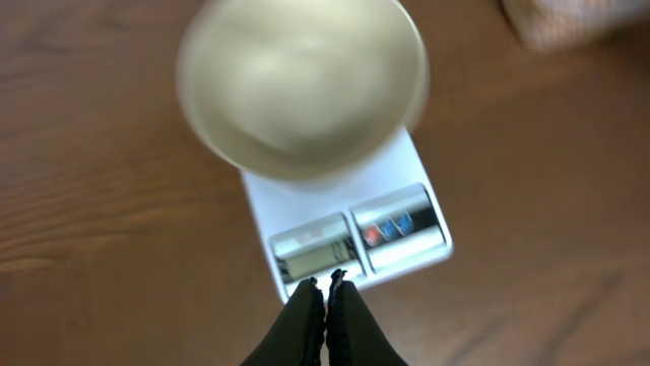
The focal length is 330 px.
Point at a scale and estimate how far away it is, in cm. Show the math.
Pixel: (360, 224)
Opposite edges: (262, 242), (433, 192)
Size in the image = sqrt((433 - 262)**2 + (242 - 192)**2) = 178 px
True size ~ 15.2 cm
Depth = focal length * true size / size in the image = 330 * 15.2 / 178 = 28.2 cm
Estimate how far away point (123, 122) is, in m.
0.335
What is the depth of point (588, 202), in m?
0.295
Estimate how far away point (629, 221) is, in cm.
28.9
